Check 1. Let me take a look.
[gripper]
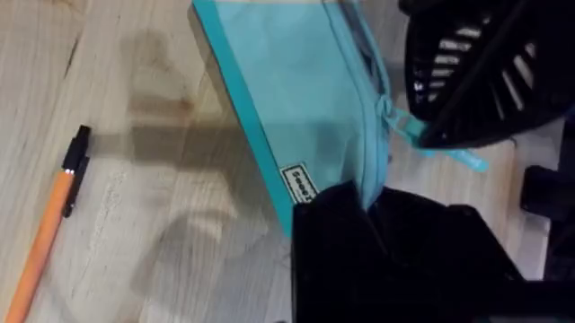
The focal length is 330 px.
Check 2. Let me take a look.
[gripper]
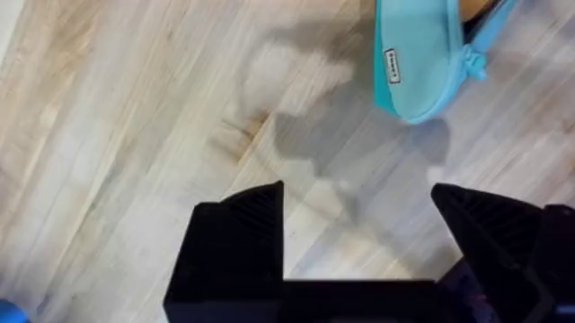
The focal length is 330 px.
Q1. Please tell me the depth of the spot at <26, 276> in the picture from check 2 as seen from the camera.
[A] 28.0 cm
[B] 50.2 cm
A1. B

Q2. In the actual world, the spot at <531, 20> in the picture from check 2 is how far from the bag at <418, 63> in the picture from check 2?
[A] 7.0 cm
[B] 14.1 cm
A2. B

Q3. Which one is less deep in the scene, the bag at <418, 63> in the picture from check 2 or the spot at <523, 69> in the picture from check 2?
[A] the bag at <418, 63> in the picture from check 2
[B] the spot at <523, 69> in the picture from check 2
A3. A

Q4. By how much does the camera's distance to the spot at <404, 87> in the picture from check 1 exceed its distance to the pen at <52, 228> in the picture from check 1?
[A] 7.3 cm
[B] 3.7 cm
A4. A

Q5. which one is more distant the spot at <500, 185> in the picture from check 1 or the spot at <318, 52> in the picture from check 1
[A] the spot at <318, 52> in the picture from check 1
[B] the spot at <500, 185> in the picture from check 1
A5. B

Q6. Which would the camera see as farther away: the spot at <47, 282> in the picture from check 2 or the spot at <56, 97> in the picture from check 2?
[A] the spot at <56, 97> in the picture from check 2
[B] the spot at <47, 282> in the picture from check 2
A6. B

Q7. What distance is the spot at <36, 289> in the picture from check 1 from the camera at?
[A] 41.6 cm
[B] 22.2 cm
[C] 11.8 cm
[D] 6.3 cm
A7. B

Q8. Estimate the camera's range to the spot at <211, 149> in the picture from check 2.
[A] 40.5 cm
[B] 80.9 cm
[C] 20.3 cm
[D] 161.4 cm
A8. A

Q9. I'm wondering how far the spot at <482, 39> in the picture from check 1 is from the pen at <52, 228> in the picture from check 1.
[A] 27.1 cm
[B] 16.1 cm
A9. A

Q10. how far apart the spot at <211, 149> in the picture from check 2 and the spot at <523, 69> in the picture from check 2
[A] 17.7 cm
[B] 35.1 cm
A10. B

